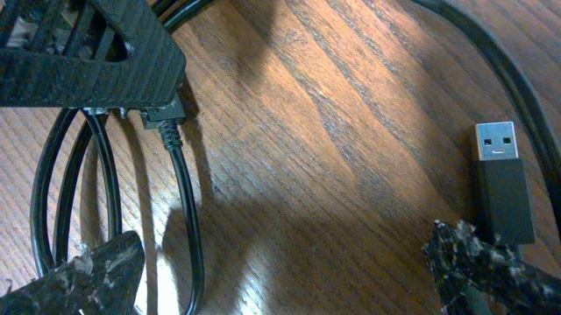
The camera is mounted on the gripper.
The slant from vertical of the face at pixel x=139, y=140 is 90°.
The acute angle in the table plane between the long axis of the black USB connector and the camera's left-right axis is 84°.
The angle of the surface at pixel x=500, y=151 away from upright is 86°.
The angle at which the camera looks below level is 83°.
